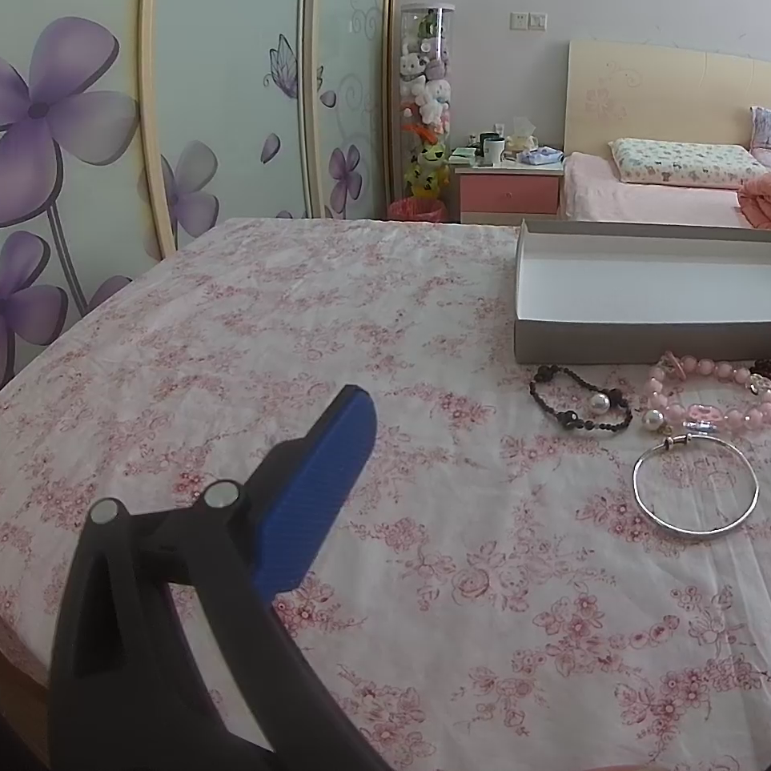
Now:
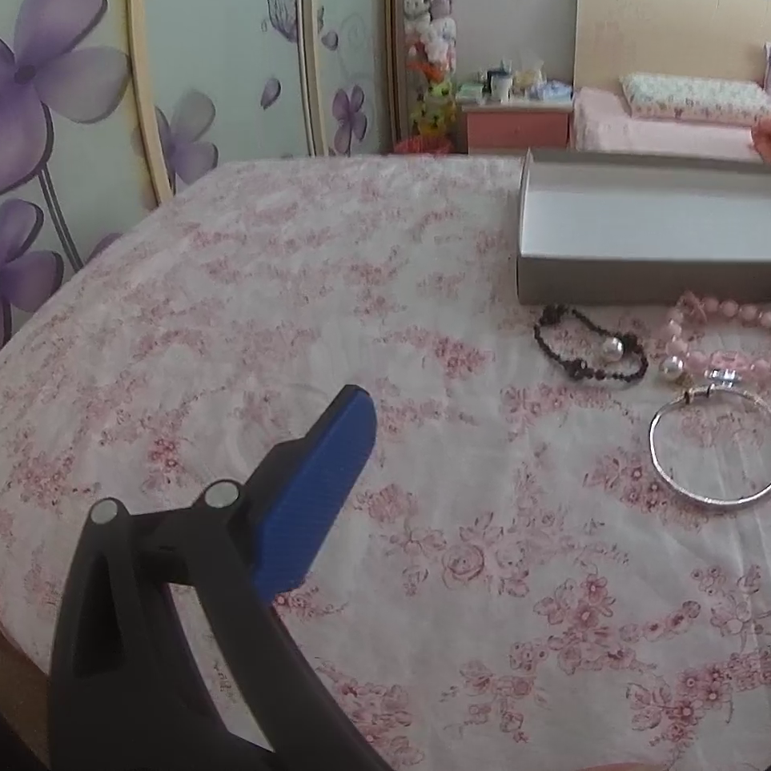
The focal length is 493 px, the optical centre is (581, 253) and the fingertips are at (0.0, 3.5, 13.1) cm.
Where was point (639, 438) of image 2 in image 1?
[624, 479]
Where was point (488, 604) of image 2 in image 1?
[493, 617]
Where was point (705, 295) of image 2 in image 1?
[684, 355]
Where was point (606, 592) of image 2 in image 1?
[596, 607]
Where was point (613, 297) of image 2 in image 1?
[601, 357]
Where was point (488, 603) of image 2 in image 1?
[493, 617]
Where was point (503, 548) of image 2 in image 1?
[506, 571]
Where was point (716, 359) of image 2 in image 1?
[694, 411]
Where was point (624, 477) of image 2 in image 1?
[611, 512]
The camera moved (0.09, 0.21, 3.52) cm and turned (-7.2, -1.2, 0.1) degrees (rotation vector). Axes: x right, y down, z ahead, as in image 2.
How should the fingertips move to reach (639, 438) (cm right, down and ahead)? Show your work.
Match in image 1: (624, 479)
Lens distortion: too large to triangulate
Estimated depth ≈ 21.8 cm
Right of the camera ≈ 2.7 cm
Down from the camera ≈ 8.6 cm
Offset = (right, down, depth) - fingertips = (2.7, 8.6, 21.8) - (0.0, 3.5, 13.1) = (2.7, 5.1, 8.7) cm
Would the fingertips close on that exact spot? no
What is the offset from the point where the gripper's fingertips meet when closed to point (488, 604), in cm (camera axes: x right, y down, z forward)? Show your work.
Match in image 1: (493, 617)
Lens distortion: too large to triangulate
Estimated depth ≈ 14.2 cm
Right of the camera ≈ -3.3 cm
Down from the camera ≈ 12.6 cm
Offset = (right, down, depth) - fingertips = (-3.3, 12.6, 14.2) - (0.0, 3.5, 13.1) = (-3.3, 9.1, 1.1) cm
Would the fingertips close on that exact spot? no
